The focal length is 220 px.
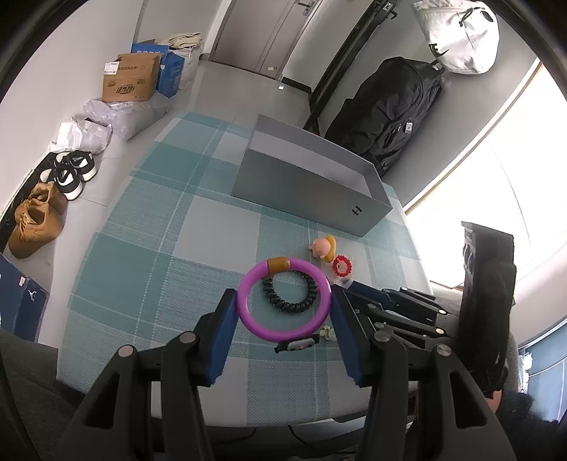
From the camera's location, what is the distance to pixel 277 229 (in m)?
0.23

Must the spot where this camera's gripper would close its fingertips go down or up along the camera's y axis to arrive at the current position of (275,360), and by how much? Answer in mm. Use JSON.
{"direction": "down", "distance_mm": 56}

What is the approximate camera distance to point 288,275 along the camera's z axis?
0.20 meters

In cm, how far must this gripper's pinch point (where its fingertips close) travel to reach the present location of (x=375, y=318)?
7.4

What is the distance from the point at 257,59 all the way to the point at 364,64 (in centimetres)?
150.7

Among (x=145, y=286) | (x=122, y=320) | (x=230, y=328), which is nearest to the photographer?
(x=230, y=328)

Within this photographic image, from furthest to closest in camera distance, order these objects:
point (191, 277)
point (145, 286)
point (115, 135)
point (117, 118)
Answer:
point (115, 135) → point (117, 118) → point (191, 277) → point (145, 286)

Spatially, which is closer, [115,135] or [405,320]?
[405,320]

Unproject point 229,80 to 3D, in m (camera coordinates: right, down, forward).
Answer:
(-0.458, -1.381, 1.452)

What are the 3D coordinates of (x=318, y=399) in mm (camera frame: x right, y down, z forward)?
(28, 127, 142)

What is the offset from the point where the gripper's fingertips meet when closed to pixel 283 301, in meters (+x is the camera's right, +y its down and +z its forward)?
(0.000, 0.014, 0.045)

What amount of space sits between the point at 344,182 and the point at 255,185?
16.1 cm

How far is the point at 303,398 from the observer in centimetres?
14.0

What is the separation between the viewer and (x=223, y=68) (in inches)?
63.72

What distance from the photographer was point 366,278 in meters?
0.24

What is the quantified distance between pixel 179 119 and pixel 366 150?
461mm

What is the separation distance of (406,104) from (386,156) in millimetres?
158

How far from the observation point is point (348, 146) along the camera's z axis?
54.5 centimetres

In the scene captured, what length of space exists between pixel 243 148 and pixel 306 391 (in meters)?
0.29

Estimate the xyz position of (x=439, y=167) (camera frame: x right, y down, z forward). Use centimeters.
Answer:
(36.3, -17.3, 39.2)

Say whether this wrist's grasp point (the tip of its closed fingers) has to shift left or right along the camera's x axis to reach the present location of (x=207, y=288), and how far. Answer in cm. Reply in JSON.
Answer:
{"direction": "left", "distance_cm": 5.9}

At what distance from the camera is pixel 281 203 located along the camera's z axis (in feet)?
0.77

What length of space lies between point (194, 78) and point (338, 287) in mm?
1898

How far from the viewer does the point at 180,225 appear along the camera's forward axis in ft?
0.59

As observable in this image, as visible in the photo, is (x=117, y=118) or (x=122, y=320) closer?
(x=122, y=320)

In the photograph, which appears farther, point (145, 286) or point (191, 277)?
point (191, 277)

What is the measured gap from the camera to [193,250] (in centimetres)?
17.4
